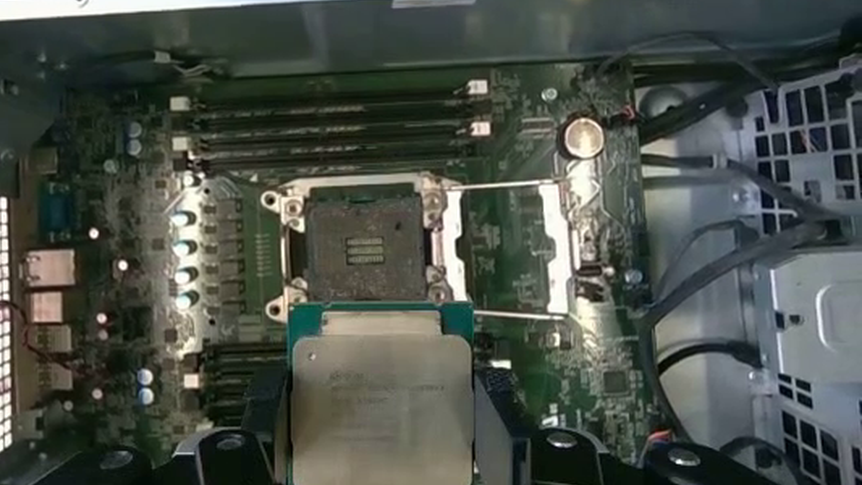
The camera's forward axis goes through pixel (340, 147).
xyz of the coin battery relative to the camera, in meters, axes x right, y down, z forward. (0.122, -0.004, 0.323)
